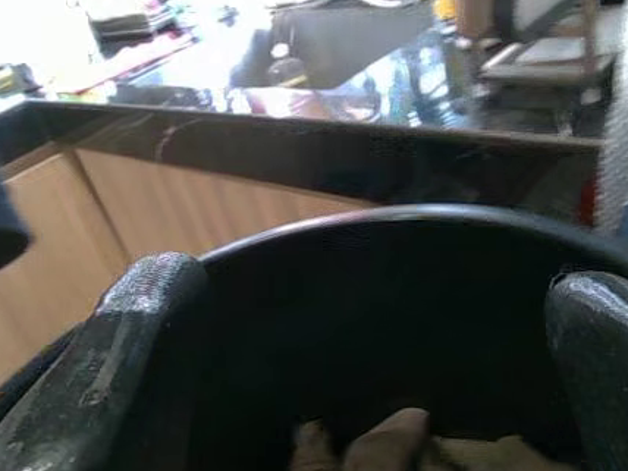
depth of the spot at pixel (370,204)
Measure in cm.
It's roughly 65.1 cm from the lens.

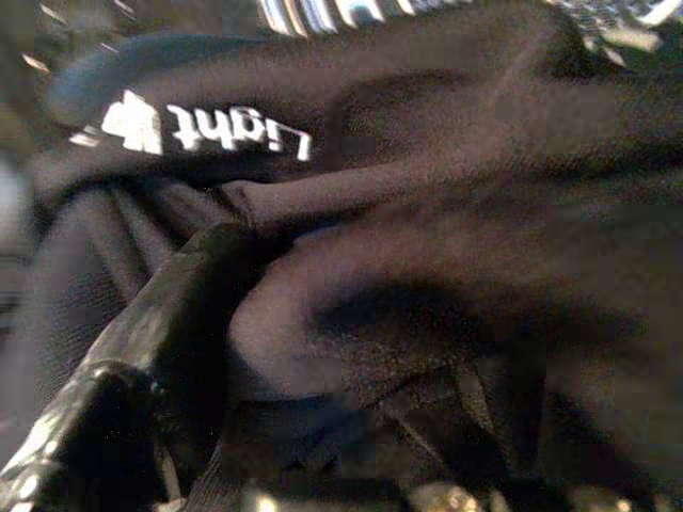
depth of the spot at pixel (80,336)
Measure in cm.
It's roughly 8.1 cm from the lens.

